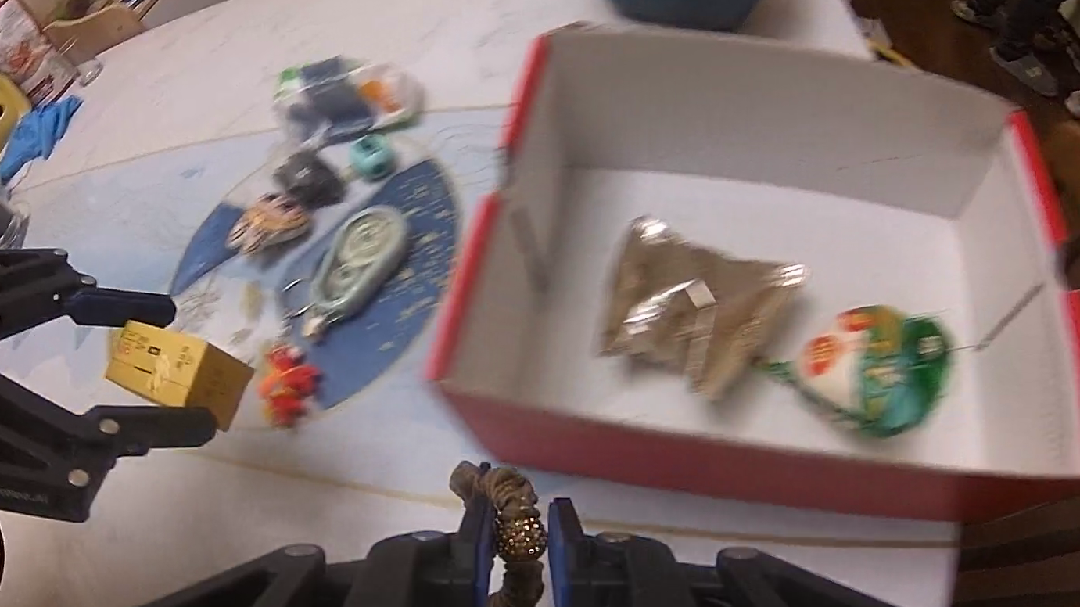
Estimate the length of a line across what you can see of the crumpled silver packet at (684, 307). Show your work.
Physical size ≈ 8.9 cm
Edge pixels: (609, 280), (770, 338)
Apparent size = sqrt((770 - 609)^2 + (338 - 280)^2) = 171 px
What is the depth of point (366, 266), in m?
0.36
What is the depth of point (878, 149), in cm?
28.5
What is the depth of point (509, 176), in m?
0.25
